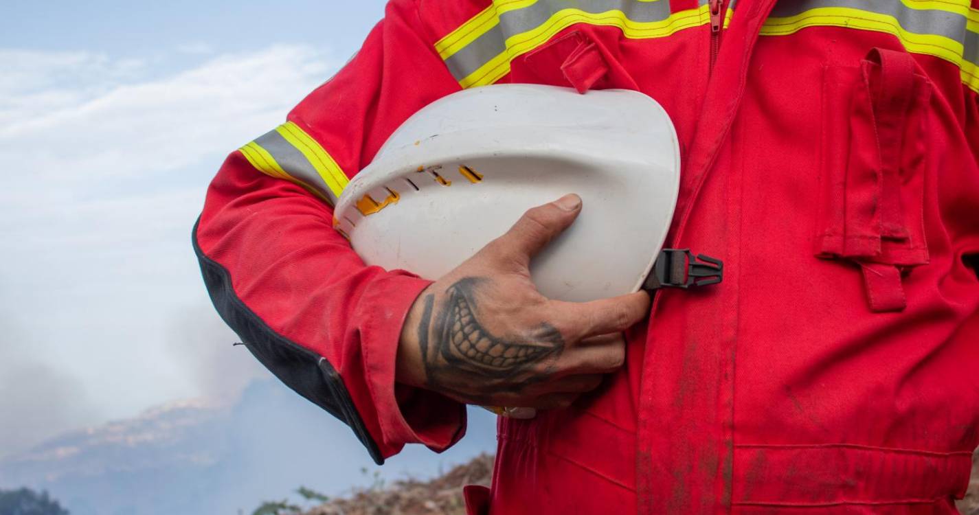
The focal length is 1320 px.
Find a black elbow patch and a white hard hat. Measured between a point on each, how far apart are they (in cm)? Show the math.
Black elbow patch: at (284, 353), depth ≈ 100.4 cm
White hard hat: at (517, 175), depth ≈ 98.5 cm
Offset in the image plane ≈ 22.2 cm
Depth offset = 100.4 − 98.5 = 1.9 cm
Total distance = √(offset in the image plane² + depth offset²) = √(22.2² + 1.9²) = 22.3 cm
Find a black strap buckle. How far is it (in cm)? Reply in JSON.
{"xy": [683, 270], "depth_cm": 94.7}
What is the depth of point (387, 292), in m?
0.963
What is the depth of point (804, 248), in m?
0.973
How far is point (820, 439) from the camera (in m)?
0.946
